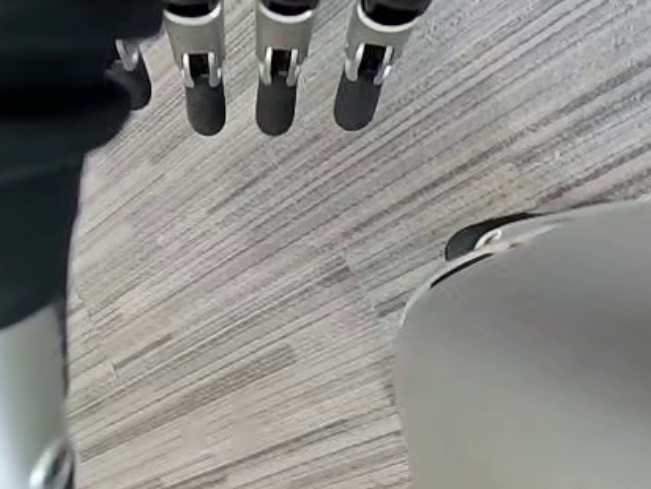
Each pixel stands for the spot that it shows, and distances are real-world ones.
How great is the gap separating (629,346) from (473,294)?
0.062m

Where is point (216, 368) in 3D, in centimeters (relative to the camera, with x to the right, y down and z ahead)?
(-15.9, 18.1, 68.0)

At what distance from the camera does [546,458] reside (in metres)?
0.137

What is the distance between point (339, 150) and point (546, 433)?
47.7 centimetres

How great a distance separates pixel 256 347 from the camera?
0.658 metres

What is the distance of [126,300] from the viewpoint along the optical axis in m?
0.710

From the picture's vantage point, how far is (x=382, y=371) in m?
0.614

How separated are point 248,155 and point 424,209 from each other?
231mm

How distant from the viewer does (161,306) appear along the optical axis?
0.693 m

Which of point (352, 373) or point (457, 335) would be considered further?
point (352, 373)

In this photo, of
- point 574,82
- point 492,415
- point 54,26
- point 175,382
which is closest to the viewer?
point 54,26

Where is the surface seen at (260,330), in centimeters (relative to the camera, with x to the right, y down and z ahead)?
(-9.0, 11.9, 65.4)

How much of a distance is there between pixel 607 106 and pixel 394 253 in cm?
24.8

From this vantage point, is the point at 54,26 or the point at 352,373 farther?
the point at 352,373

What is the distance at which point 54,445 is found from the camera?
6.7cm

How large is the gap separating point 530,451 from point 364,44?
0.394ft

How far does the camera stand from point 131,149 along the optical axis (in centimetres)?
66.6

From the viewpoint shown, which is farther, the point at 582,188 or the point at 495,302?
the point at 582,188

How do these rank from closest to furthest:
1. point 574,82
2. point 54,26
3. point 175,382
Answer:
point 54,26
point 574,82
point 175,382

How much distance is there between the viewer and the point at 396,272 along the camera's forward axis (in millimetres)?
589

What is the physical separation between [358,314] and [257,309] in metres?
0.138

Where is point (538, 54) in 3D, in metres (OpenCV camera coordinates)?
(0.209, -0.190, 0.517)

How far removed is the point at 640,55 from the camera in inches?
19.65
